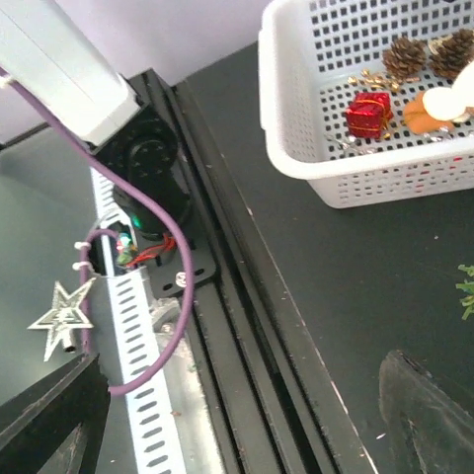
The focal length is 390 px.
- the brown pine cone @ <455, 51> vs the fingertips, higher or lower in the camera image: Higher.
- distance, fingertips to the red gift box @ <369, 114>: 35 cm.
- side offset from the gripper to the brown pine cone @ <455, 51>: 22 cm right.
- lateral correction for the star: Left.
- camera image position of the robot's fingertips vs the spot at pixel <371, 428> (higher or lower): Higher.
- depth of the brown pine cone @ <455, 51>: 39 cm.
